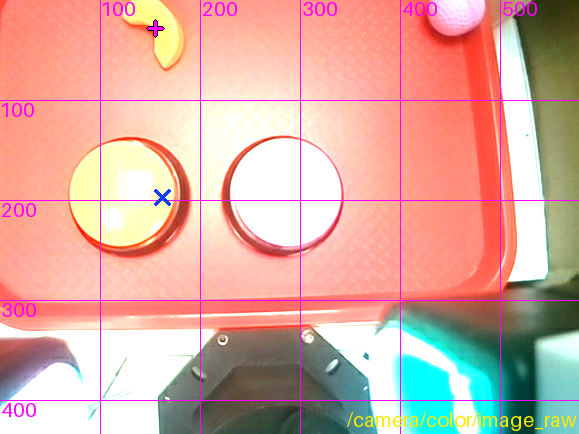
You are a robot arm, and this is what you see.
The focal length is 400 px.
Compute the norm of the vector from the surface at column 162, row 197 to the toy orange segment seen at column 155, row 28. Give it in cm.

13.5

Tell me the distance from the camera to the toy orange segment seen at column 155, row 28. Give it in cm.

28.7

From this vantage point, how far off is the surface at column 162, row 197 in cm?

26.0

